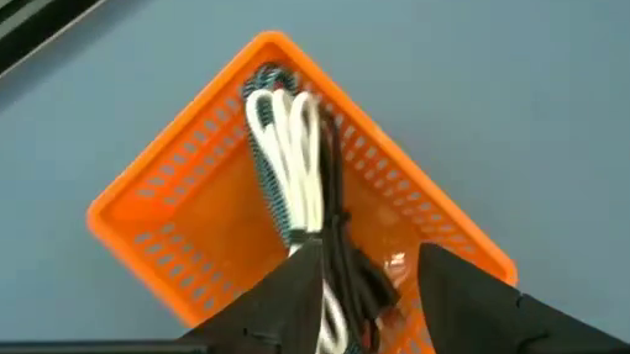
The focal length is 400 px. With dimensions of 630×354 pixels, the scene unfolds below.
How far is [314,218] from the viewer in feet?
0.521

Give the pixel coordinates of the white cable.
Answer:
[289,148]

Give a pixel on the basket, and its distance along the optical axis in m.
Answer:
(159, 165), 0.181 m

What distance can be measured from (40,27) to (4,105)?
0.154 ft

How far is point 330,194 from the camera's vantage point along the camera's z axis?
0.172 m

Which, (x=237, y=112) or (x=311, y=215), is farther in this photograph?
(x=237, y=112)

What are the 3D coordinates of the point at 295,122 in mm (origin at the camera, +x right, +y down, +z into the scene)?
(-7, -21, 158)

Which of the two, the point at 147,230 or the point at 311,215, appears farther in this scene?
the point at 147,230

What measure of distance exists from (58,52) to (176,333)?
166 millimetres

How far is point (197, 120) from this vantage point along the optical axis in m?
0.177

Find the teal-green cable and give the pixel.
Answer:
(274, 197)

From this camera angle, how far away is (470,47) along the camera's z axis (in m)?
0.219

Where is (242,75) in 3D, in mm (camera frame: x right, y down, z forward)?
(-31, -43, 175)

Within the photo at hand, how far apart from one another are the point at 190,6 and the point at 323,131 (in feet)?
0.384

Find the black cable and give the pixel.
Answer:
(355, 276)

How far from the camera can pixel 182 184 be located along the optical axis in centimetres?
20.5

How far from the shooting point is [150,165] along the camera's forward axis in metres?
0.175

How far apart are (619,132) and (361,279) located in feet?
0.556

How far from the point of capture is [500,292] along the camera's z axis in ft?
0.235

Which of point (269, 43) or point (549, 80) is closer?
point (269, 43)

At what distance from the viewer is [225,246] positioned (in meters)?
0.218
